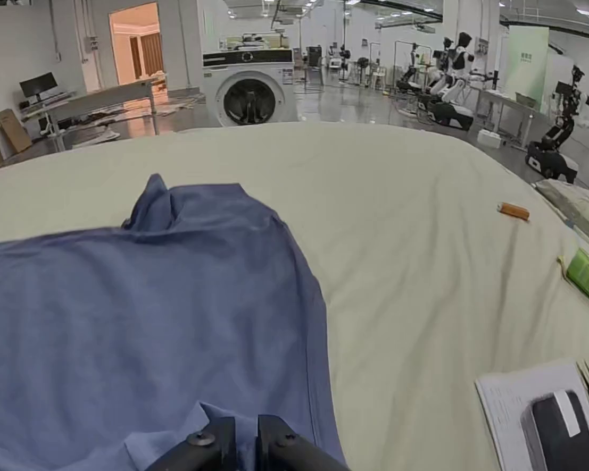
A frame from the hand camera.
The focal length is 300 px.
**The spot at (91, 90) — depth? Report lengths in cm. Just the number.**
504

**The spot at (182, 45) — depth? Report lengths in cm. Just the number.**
538

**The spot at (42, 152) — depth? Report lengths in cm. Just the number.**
340

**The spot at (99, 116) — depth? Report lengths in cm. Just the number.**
506

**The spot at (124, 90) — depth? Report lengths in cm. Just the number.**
156

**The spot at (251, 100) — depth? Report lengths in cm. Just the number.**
198

